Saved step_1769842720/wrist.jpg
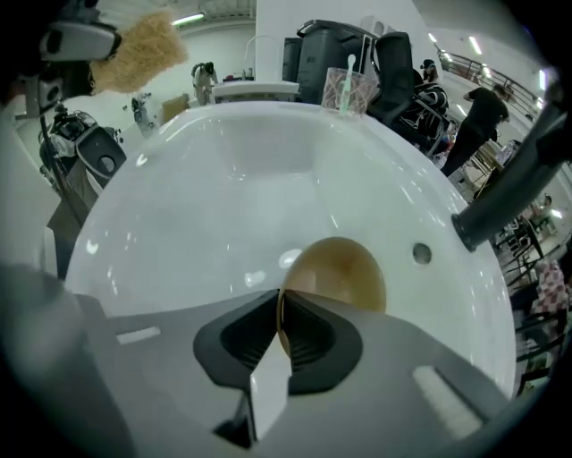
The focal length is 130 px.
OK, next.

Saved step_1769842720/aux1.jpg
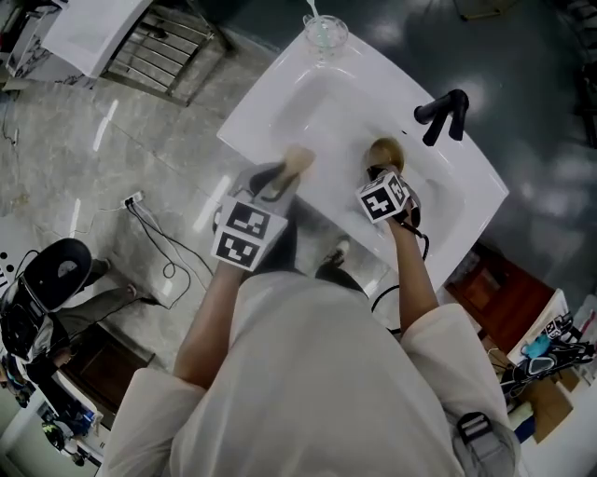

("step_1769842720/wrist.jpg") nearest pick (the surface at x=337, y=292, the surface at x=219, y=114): The surface at x=337, y=292
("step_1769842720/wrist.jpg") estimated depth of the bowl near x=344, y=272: 13.5 centimetres
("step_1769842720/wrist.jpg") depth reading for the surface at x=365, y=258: 12.7 centimetres
